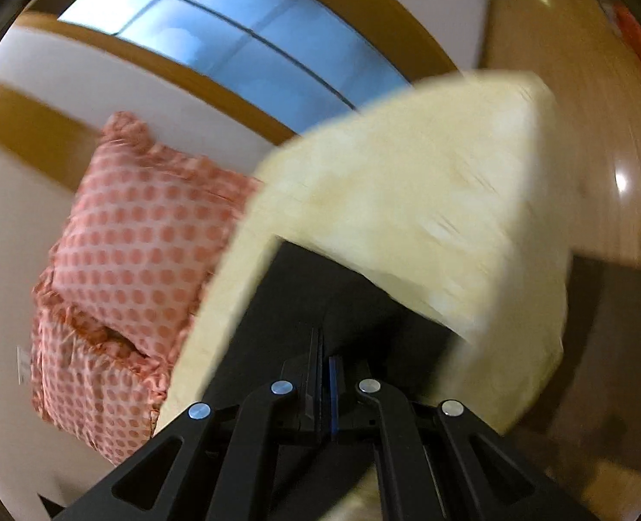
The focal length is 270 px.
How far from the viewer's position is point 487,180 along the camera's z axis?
0.362 ft

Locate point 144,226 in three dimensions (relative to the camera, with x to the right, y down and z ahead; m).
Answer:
(-0.315, -0.062, 0.398)

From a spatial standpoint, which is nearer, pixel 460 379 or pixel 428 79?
pixel 460 379

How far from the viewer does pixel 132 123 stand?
1.441 feet

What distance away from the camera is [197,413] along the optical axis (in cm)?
6.3

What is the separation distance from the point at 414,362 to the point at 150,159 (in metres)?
0.579

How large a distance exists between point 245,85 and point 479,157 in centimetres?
106.2

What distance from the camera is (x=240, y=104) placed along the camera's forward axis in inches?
23.41

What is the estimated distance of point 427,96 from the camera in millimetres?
176

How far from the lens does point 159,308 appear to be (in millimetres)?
426

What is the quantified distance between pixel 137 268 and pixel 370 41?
4.824ft

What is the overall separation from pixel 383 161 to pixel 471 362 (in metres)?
0.151

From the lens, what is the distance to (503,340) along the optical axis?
0.289 feet

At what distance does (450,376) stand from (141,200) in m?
0.510

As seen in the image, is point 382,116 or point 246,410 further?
point 382,116

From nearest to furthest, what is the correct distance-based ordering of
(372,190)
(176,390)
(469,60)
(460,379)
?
(460,379) → (372,190) → (176,390) → (469,60)

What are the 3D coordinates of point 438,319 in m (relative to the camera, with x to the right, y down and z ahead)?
(0.051, 0.025, 0.105)

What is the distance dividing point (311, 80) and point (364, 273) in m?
1.179

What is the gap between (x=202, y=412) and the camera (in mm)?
63

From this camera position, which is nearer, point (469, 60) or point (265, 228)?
point (265, 228)

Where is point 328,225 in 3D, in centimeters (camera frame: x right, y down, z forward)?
(0.6, -2.7, 20.6)

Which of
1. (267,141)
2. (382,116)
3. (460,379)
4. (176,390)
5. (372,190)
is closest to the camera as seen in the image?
(460,379)

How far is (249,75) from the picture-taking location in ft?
2.835
